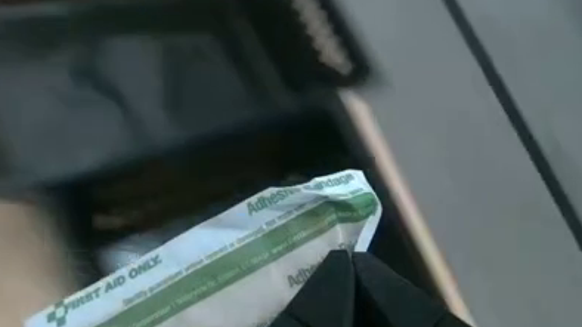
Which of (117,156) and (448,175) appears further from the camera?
(448,175)

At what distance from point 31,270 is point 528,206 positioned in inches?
58.78

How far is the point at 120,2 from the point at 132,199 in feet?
0.35

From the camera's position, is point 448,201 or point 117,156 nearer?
point 117,156

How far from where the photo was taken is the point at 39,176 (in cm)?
13.4

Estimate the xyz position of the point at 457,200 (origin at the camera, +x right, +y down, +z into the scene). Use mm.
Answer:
(463, 103, 1322)

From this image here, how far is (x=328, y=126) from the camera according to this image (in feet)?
0.64

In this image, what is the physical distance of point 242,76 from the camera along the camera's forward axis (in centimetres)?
24.0

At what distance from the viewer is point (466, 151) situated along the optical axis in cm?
141.4

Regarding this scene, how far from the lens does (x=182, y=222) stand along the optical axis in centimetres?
19.7

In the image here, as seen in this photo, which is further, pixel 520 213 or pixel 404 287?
pixel 520 213

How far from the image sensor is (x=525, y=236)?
137.3 cm

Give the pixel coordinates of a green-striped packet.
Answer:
[207, 289]

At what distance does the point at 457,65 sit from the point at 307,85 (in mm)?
1456

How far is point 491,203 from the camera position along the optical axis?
136.8 cm

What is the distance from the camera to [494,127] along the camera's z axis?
1504mm

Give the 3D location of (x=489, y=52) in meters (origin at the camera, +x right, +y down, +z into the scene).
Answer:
(0.687, -0.382, 1.656)

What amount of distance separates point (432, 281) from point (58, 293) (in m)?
0.15
